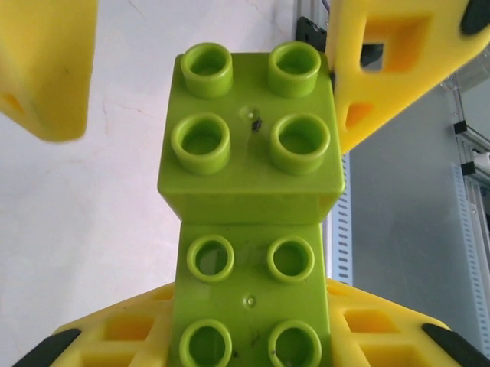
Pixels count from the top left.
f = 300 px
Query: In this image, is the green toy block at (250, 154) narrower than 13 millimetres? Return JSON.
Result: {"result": false}
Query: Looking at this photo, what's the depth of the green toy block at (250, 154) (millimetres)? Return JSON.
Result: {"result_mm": 54}
